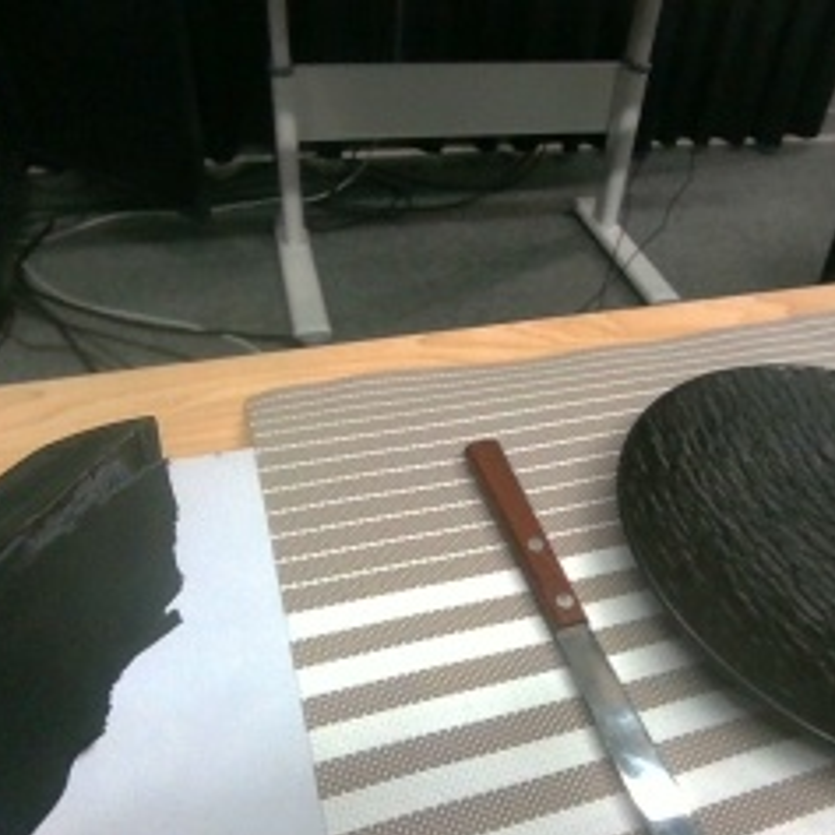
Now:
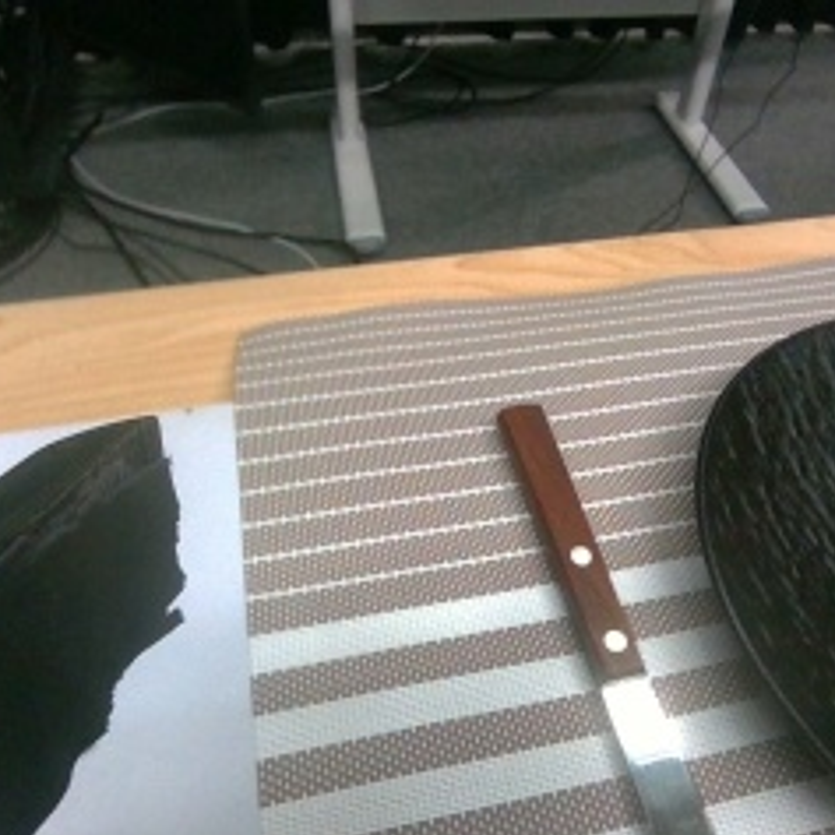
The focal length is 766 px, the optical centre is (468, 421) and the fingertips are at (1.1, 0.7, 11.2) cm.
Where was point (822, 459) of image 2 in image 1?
[711, 471]
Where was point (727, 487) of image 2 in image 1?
[641, 491]
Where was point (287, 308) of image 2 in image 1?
[283, 378]
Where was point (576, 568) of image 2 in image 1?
[532, 554]
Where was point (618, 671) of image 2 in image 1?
[568, 620]
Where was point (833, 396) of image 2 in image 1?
[717, 426]
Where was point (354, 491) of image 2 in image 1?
[356, 509]
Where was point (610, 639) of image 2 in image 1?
[560, 599]
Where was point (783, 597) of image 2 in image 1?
[685, 564]
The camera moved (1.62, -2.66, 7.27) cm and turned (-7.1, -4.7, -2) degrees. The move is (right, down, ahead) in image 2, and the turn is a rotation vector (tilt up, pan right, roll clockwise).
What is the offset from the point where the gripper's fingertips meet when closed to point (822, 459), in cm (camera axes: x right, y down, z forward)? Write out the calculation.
Match in image 1: (711, 471)
Lens distortion: small
Corrected for the turn = (711, 471) rotated by (7.1, 4.7, 2) degrees = (782, 386)
Parallax in y = 386 - 459 = -73 px
Pixels from centre = 386 - 421 = -35 px
Depth = (focal length * move down - pixels from centre * move ahead) / parallax = (766 * (-2.66) - (-35) * 7.27) / (-73) = (-2037.56 - (-254.45)) / (-73) = -1783.11 / (-73) = 24.4 cm
Right of the camera = (x - centre x) * depth / focal length = (822 - 468) * 24.4 / 766 = 11.3 cm
Down from the camera = (y - centre y) * depth / focal length = (459 - 421) * 24.4 / 766 = 1.2 cm
From the fingertips = (right, down, depth) - fingertips = (11.3, 1.2, 24.4) - (1.1, 0.7, 11.2) = (10.2, 0.5, 13.2) cm
Between the fingers? no
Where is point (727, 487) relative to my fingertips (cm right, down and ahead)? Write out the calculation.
Match in image 1: (641, 491)
Lens distortion: small
Corrected for the turn = (641, 491) rotated by (7.1, 4.7, 2) degrees = (707, 404)
Parallax in y = 404 - 487 = -83 px
Pixels from centre = 404 - 421 = -17 px
Depth = (focal length * move down - pixels from centre * move ahead) / parallax = (766 * (-2.66) - (-17) * 7.27) / (-83) = (-2037.56 - (-123.59)) / (-83) = -1913.97 / (-83) = 23.1 cm
Right of the camera = (x - centre x) * depth / focal length = (727 - 468) * 23.1 / 766 = 7.8 cm
Down from the camera = (y - centre y) * depth / focal length = (487 - 421) * 23.1 / 766 = 2.0 cm
From the fingertips = (right, down, depth) - fingertips = (7.8, 2.0, 23.1) - (1.1, 0.7, 11.2) = (6.7, 1.3, 11.9) cm
Between the fingers? no
